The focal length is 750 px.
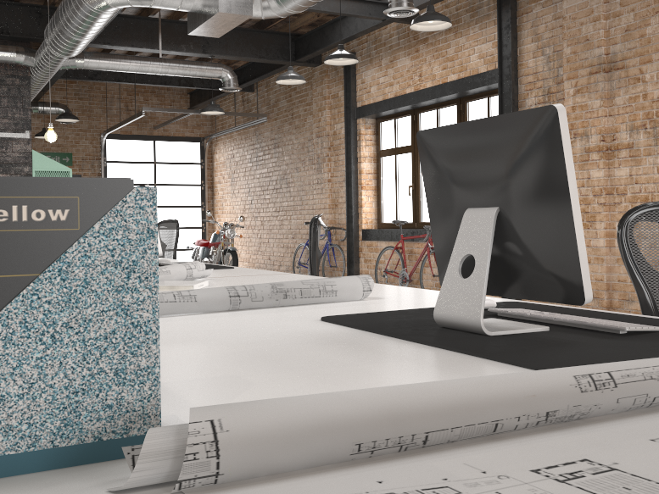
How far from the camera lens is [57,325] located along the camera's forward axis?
0.79 meters

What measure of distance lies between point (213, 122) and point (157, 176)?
174 centimetres

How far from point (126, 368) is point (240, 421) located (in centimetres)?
16

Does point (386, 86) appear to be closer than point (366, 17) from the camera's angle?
No

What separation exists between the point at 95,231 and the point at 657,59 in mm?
6856

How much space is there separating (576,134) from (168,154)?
1067 cm

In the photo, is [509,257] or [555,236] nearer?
[555,236]

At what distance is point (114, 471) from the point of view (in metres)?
0.79

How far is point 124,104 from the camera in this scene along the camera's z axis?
51.6ft

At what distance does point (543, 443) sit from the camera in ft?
2.86

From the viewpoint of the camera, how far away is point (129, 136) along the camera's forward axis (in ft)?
51.9

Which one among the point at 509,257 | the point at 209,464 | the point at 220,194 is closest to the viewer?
the point at 209,464

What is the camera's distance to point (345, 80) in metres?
11.3

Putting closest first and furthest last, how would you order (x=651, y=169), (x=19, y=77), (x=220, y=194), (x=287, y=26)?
(x=651, y=169) < (x=19, y=77) < (x=287, y=26) < (x=220, y=194)

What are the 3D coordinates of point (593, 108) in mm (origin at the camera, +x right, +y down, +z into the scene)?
(2529, -1329, 7250)

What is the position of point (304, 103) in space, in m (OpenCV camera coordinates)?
(-0.43, -2.43, 12.67)

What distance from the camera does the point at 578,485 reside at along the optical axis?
735mm

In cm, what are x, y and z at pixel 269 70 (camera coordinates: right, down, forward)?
(-103, -301, 1272)

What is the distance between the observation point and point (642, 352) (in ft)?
4.62

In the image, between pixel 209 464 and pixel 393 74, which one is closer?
pixel 209 464

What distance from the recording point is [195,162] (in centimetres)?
1655

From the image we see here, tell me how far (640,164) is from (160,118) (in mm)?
11491

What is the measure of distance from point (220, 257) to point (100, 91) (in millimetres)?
4936
